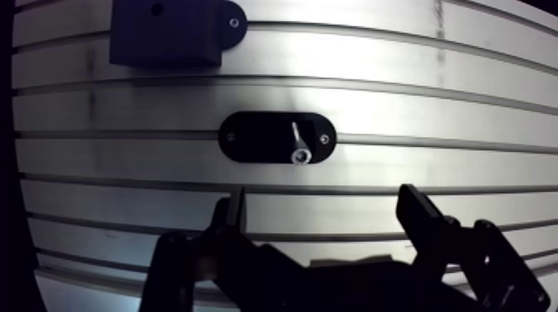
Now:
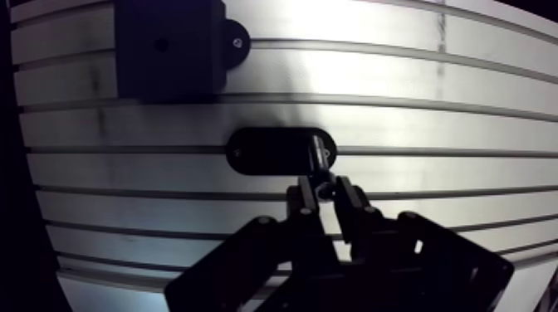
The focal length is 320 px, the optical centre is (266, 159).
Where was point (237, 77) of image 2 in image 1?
[233, 59]
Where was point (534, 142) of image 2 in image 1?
[540, 136]
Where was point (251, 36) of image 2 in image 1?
[248, 18]
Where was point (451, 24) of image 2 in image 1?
[447, 11]
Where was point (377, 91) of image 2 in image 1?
[377, 76]
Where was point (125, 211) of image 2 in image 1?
[110, 202]
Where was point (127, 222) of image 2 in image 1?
[111, 216]
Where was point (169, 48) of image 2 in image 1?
[165, 12]
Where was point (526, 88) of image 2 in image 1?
[528, 79]
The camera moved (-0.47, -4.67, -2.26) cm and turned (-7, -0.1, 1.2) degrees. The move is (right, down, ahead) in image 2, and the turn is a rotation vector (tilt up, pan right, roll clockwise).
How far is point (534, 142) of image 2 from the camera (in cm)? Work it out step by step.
In image 1: (540, 136)
Lens distortion: too large to triangulate
Depth ≈ 29.7 cm
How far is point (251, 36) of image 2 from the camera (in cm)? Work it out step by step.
In image 1: (248, 18)
Lens distortion: too large to triangulate
Depth ≈ 26.9 cm
